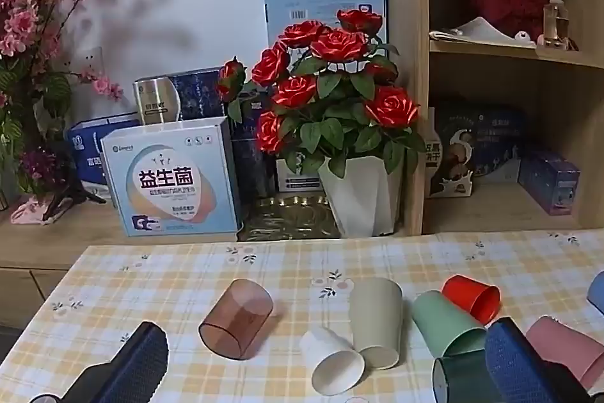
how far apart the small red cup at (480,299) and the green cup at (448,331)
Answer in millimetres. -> 126
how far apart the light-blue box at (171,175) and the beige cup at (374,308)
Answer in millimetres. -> 518
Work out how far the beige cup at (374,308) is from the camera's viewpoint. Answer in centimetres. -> 48.2
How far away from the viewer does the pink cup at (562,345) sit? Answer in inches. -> 15.4
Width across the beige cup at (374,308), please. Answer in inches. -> 2.6
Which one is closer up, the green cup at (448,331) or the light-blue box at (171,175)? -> green cup
